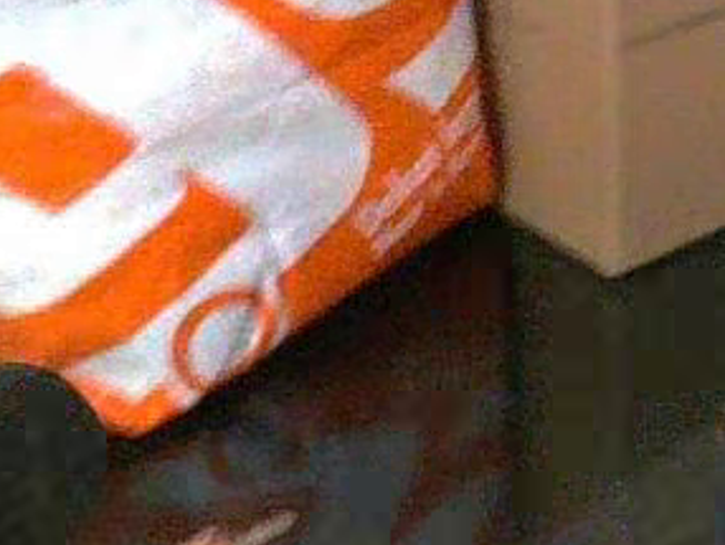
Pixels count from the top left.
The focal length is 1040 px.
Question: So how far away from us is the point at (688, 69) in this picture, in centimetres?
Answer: ~48.0 cm

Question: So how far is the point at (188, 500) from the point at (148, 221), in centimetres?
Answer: ~12.0 cm

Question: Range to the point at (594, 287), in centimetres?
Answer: ~51.6 cm

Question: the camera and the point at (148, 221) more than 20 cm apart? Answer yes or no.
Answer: Yes

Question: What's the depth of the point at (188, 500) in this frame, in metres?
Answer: ~0.434 m

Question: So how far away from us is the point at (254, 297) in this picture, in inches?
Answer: ~18.4 in

